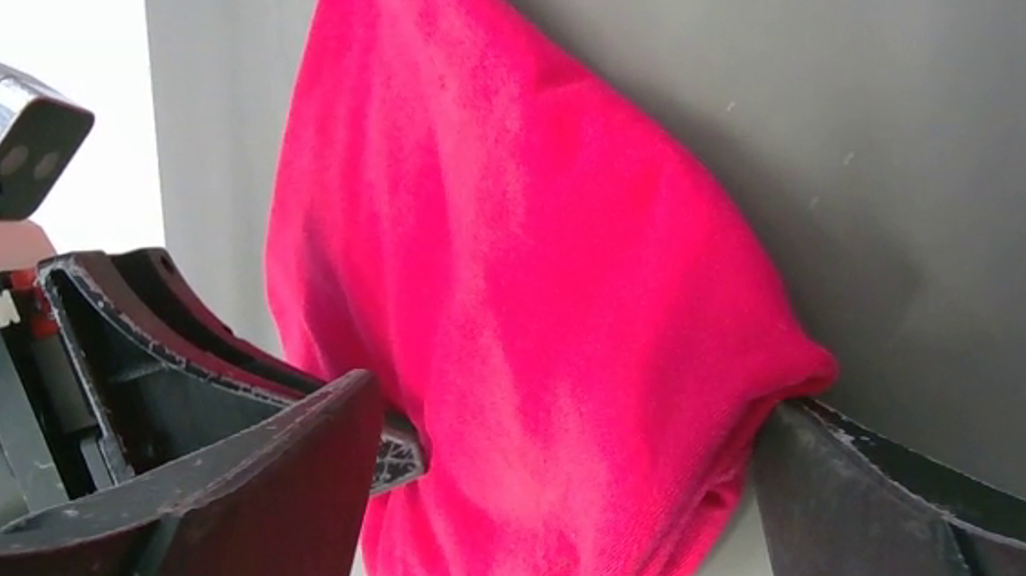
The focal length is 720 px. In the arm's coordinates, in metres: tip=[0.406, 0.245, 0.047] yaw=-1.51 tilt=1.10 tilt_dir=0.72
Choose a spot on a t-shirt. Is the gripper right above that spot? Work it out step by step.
T-shirt: at (526, 320)
Going straight down, the gripper lands at: (590, 381)
Offset right in the picture ≈ -0.024 m
Offset up in the picture ≈ 0.011 m
Picture right, in the arm's axes = (cos(yaw), sin(yaw)) = (cos(-1.51), sin(-1.51)) = (0.061, -0.998)
Picture up, in the arm's axes = (-sin(yaw), cos(yaw)) = (0.998, 0.061)
Move = offset right × picture right + offset up × picture up = -0.024 × (0.061, -0.998) + 0.011 × (0.998, 0.061) = (0.010, 0.025) m
Goal = tip + move = (0.406, 0.245) + (0.010, 0.025) = (0.416, 0.270) m
Distance to move = √(0.010² + 0.025²) = 0.027 m
Lined up (within 0.02 m)? 0.027 ≥ 0.02, so no
